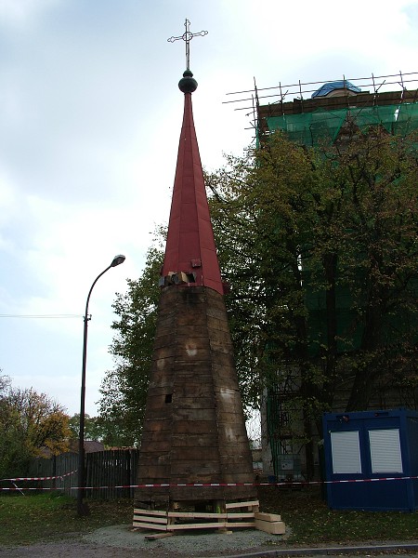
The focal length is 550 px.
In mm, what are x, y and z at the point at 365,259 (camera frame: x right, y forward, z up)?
(4880, 17297, 594)

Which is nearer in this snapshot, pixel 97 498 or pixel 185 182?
pixel 185 182

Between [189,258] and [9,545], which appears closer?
[9,545]

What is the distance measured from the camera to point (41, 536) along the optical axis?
40.0ft

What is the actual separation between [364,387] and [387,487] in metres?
4.70

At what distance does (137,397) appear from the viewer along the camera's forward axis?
20.1 m

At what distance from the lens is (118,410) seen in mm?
21906

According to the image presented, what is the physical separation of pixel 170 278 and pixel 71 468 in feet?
42.2

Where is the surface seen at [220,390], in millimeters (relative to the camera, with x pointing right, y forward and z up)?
(264, 12617, -2525)

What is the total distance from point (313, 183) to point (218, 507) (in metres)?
11.6

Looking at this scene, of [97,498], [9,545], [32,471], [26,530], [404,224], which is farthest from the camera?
[32,471]

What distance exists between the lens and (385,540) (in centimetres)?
1024

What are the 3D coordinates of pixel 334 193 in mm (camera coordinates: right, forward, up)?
(4148, 18281, 2801)

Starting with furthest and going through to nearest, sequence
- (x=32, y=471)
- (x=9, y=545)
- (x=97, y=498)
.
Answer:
(x=32, y=471), (x=97, y=498), (x=9, y=545)

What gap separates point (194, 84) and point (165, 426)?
31.7ft

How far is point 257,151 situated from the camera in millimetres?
20500

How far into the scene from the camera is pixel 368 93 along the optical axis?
100 feet

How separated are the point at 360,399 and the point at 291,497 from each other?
439cm

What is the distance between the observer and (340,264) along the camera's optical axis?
63.3 feet

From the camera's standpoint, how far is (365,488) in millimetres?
14203

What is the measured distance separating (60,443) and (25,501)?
2173 centimetres

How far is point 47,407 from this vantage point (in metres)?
44.7

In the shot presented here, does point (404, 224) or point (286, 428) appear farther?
point (286, 428)
